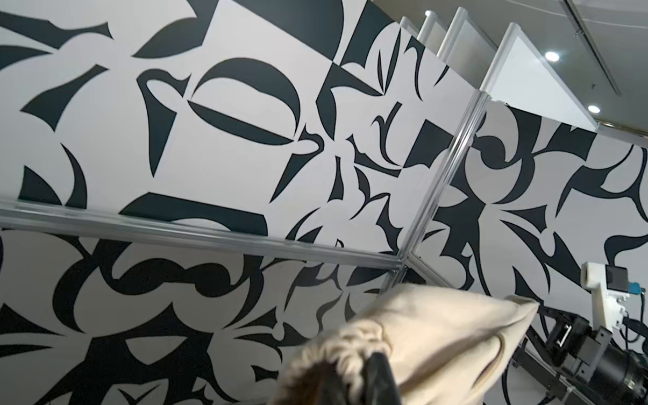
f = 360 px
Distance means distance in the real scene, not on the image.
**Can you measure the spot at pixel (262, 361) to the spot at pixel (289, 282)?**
Approximately 224 mm.

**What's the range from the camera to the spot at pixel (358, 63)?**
Approximately 711 mm.

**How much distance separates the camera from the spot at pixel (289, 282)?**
Approximately 903 mm.

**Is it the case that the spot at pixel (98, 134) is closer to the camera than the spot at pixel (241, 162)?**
Yes.

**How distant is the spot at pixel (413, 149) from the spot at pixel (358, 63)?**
Approximately 275 mm.

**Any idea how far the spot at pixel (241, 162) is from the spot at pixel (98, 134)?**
Approximately 226 mm.

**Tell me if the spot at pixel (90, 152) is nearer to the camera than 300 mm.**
No.

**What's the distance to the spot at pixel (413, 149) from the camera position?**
Approximately 890 mm.

